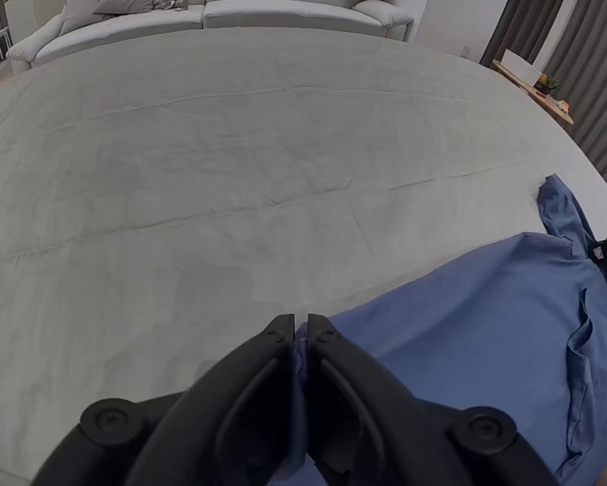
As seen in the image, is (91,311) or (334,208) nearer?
(91,311)

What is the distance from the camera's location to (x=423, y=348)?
0.156 meters

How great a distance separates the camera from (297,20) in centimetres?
109.0

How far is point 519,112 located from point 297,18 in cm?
123.8

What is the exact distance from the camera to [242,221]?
8.26 inches

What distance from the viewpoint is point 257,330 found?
0.558ft

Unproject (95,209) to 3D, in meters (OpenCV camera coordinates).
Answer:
(-0.191, -0.024, 0.189)

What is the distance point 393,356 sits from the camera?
0.494ft

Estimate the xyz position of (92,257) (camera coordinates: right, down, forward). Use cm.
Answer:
(-17.1, 1.8, 16.8)

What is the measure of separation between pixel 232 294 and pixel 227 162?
0.131 m

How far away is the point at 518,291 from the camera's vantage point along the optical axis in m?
0.187

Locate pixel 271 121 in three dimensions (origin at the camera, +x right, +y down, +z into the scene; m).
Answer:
(-0.038, -0.142, 0.283)

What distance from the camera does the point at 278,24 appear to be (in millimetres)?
1087

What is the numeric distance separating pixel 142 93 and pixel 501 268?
487 mm

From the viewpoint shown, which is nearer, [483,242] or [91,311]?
[91,311]

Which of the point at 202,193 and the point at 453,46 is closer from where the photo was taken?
the point at 202,193

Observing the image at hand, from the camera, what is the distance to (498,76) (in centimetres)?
72.3

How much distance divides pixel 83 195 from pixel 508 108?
0.901 meters

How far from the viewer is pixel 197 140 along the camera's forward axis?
250mm

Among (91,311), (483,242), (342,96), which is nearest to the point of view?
(91,311)

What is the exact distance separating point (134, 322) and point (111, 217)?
0.321 feet

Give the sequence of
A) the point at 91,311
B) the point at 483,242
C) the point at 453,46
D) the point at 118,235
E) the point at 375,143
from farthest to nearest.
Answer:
the point at 453,46, the point at 375,143, the point at 483,242, the point at 118,235, the point at 91,311
